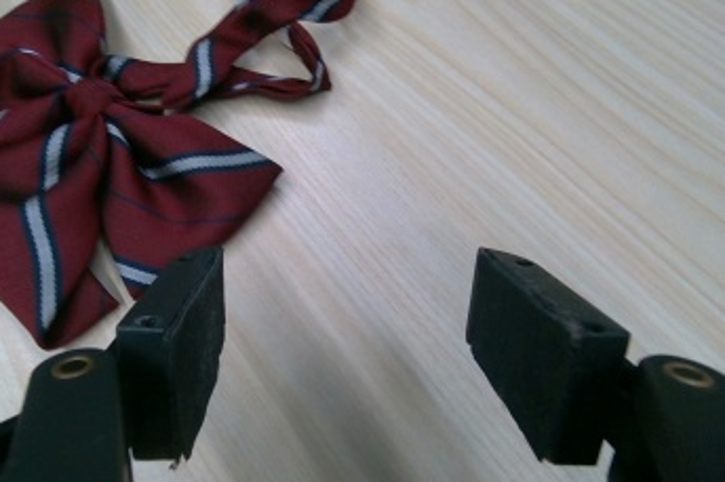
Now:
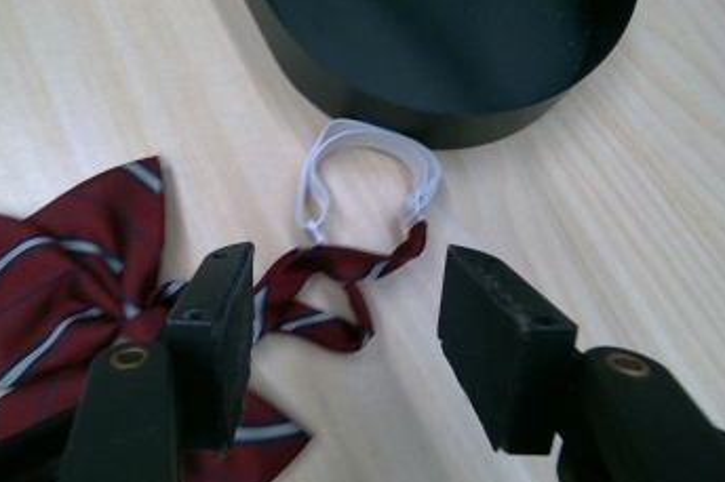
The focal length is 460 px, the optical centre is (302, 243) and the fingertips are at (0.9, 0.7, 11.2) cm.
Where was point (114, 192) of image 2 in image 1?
[47, 4]
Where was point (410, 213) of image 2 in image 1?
out of view
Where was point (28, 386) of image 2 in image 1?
out of view
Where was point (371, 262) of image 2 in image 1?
out of view
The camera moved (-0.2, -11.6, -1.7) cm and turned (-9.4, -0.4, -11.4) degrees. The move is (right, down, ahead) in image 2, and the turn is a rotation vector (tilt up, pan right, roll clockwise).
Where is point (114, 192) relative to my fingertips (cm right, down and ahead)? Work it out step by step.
Same point in image 1: (47, 4)
Lens distortion: small
With the camera's turn undone = (47, 4) rotated by (9.4, 0.4, 11.4) degrees = (87, -154)
Shift in y = -154 - 192 = -346 px
Pixels from centre = -154 - 243 = -397 px
Depth = (focal length * move down - pixels from centre * move ahead) / shift = (460 * (-11.6) - (-397) * (-1.7)) / (-346) = (-5336 - 674.9) / (-346) = -6010.9 / (-346) = 17.4 cm
Right of the camera = (x - centre x) * depth / focal length = (114 - 302) * 17.4 / 460 = -7.1 cm
Down from the camera = (y - centre y) * depth / focal length = (192 - 243) * 17.4 / 460 = -1.9 cm
From the fingertips = (right, down, depth) - fingertips = (-7.1, -1.9, 17.4) - (0.9, 0.7, 11.2) = (-8.0, -2.6, 6.2) cm
Would the fingertips close on that exact spot? no
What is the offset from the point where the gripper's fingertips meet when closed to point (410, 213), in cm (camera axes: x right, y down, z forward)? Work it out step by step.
Same point in image 1: out of view, so can't triangulate
Depth by eye ≈ 18.3 cm
Right of the camera = (x - centre x) * depth / focal length = (410 - 302) * 18.3 / 460 = 4.3 cm
Down from the camera = (y - centre y) * depth / focal length = (213 - 243) * 18.3 / 460 = -1.2 cm
From the fingertips = (right, down, depth) - fingertips = (4.3, -1.2, 18.3) - (0.9, 0.7, 11.2) = (3.4, -1.9, 7.1) cm
Would the fingertips close on that exact spot? no
